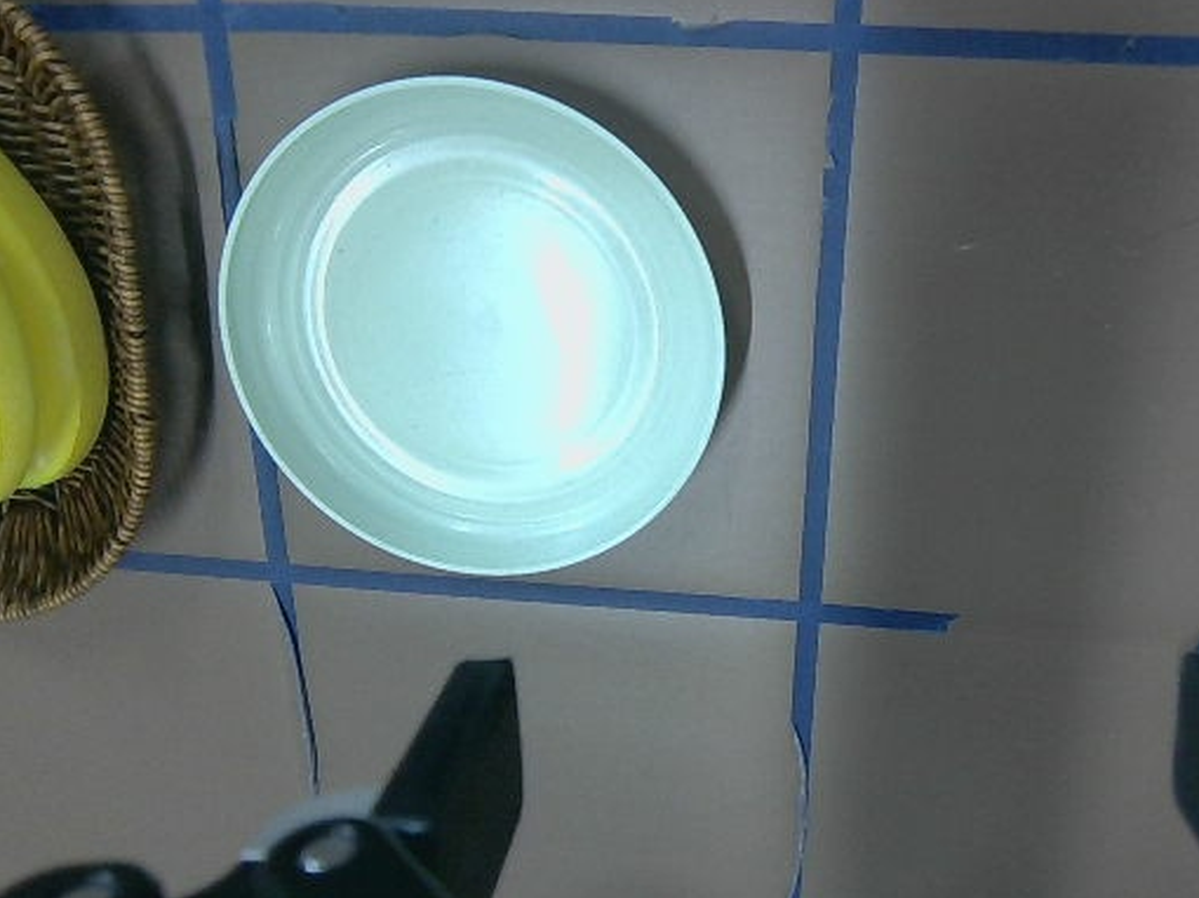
estimated width of the plate near [473, 337] (inches): 7.8
sensor-to-plate near [473, 337] distance (inches): 17.4
